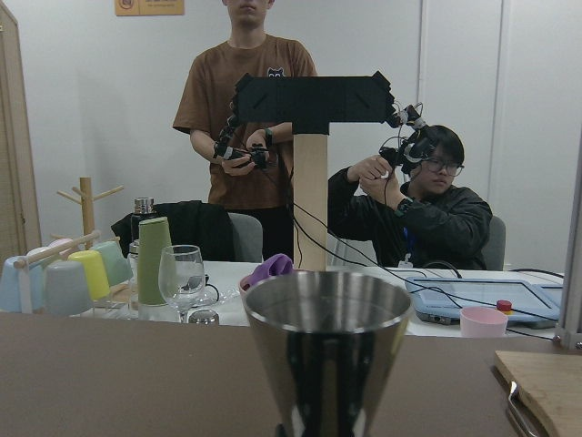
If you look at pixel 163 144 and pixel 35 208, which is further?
pixel 163 144

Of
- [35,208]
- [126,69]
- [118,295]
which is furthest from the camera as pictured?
[126,69]

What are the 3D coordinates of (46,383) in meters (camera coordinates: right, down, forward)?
(-0.274, 0.182, 0.472)

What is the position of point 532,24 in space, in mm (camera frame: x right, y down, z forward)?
(1273, -1039, 2222)

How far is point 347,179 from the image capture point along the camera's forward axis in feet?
4.439

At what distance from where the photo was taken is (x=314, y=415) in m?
0.215

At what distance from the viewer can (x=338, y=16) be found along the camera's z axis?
2.294 meters

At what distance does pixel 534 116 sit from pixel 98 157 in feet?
8.155

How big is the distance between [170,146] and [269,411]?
2.274 metres

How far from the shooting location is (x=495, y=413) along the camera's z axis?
42.3cm

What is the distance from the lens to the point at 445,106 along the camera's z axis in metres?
2.333

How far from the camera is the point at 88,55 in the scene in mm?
2414

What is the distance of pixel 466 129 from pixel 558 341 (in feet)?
6.552

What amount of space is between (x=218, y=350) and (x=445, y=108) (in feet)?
7.117

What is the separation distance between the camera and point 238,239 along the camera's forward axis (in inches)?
56.89

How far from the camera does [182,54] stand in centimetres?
240.2

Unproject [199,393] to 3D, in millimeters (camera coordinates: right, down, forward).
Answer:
(-99, 186, 456)

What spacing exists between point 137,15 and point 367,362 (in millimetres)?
2650

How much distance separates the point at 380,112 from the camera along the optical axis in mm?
1124

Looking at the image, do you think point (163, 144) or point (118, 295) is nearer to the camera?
point (118, 295)

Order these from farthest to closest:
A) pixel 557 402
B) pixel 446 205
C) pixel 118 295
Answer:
pixel 446 205, pixel 118 295, pixel 557 402

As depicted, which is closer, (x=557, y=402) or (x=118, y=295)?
(x=557, y=402)

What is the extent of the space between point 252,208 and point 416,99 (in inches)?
50.78
